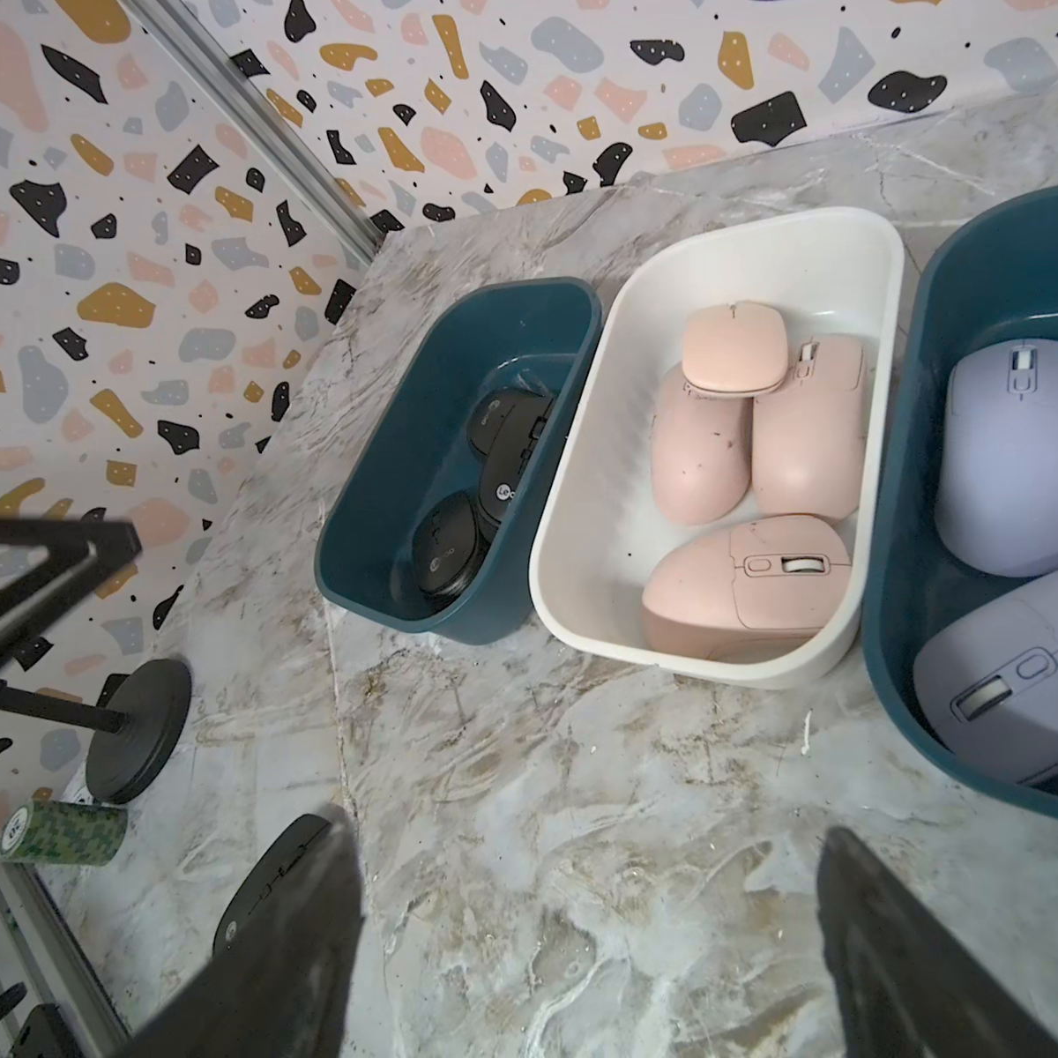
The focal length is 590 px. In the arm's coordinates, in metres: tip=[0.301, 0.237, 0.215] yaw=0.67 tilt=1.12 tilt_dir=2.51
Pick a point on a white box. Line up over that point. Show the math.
White box: pixel (784, 276)
Spot straight below the gripper: (825, 919)
Error right in the picture ≈ 0.046 m (measured in the arm's xy plane; from this camera angle, the point appears left of the landing spot)
Error up in the picture ≈ 0.301 m
Picture right, in the arm's axes = (cos(yaw), sin(yaw)) = (cos(0.67), sin(0.67)) = (0.784, 0.621)
Picture up, in the arm's axes = (-sin(yaw), cos(yaw)) = (-0.621, 0.784)
Move = error right · picture right + error up · picture up = 0.046 · (0.784, 0.621) + 0.301 · (-0.621, 0.784) = (-0.151, 0.265) m
Target = tip + move = (0.301, 0.237) + (-0.151, 0.265) = (0.150, 0.502) m
Distance to move = √((-0.151)² + 0.265²) = 0.305 m
Lined up before the move (within 0.02 m)? 0.305 ≥ 0.02, so no
